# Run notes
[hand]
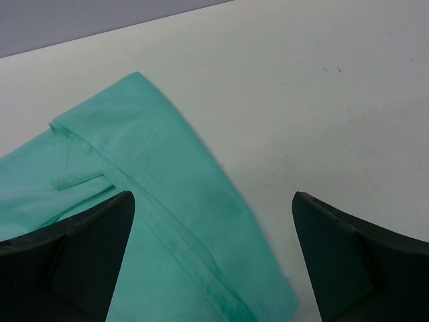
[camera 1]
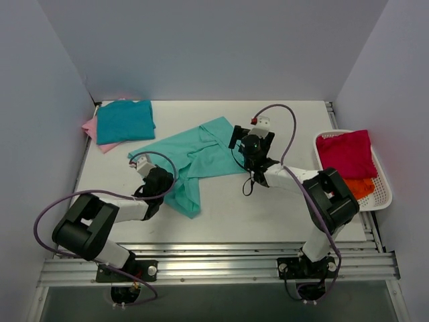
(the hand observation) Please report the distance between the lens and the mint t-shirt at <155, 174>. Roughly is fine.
11 in
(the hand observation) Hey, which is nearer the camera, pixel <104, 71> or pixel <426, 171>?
pixel <426, 171>
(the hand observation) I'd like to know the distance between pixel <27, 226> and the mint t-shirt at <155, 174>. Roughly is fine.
6 in
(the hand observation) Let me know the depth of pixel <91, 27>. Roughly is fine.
16 in
